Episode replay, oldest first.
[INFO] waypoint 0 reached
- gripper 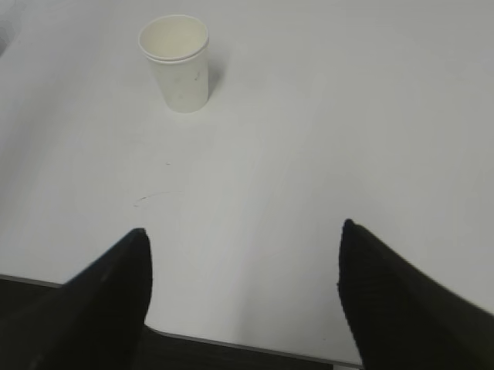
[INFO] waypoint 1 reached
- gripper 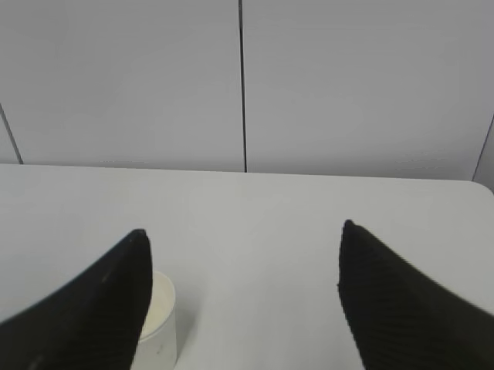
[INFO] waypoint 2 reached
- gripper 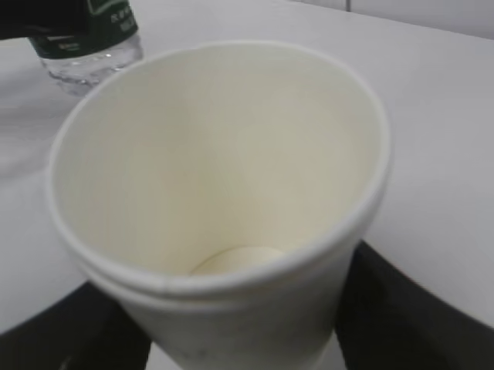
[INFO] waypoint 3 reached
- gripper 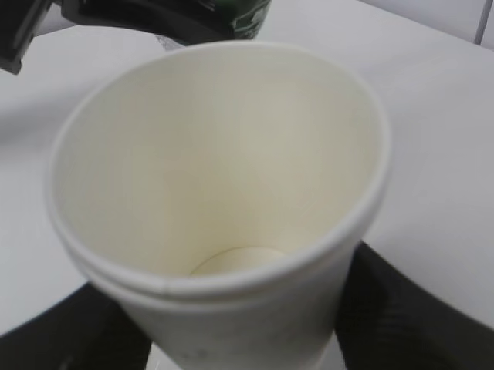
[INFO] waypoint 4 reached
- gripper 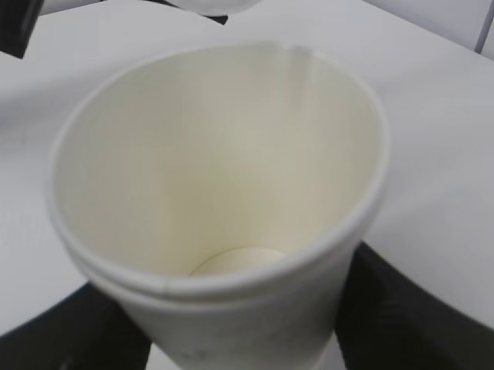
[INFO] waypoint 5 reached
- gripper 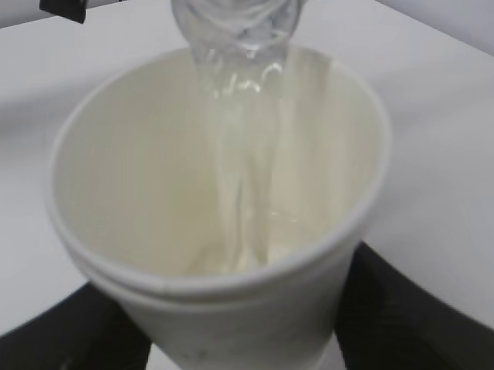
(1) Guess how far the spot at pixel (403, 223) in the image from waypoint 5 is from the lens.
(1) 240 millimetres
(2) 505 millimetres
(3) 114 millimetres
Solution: 1
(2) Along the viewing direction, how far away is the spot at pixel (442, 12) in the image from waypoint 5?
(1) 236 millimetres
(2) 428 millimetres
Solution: 2
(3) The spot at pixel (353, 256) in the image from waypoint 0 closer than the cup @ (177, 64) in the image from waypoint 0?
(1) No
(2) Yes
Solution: 2
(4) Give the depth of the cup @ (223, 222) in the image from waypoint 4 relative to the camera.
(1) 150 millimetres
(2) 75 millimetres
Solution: 1
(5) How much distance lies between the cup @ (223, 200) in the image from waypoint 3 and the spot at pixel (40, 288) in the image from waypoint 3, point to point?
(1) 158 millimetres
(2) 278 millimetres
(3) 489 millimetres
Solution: 1
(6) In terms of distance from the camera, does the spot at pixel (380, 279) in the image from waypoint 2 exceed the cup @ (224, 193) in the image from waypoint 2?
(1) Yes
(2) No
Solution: 2
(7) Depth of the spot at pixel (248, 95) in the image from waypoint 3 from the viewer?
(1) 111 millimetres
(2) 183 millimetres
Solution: 1
